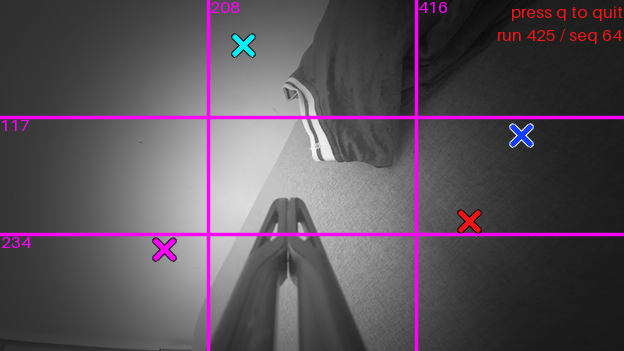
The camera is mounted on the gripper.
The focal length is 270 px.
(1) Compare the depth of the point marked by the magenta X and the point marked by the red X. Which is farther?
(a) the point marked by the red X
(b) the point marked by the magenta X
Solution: (b)
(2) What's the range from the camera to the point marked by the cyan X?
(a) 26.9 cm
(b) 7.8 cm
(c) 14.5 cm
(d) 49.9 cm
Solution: (d)
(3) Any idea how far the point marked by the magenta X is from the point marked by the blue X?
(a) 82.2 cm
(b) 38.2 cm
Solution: (a)
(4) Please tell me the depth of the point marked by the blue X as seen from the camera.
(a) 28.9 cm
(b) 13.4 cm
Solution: (b)
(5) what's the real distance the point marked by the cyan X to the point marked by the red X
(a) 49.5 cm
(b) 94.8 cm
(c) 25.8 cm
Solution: (a)
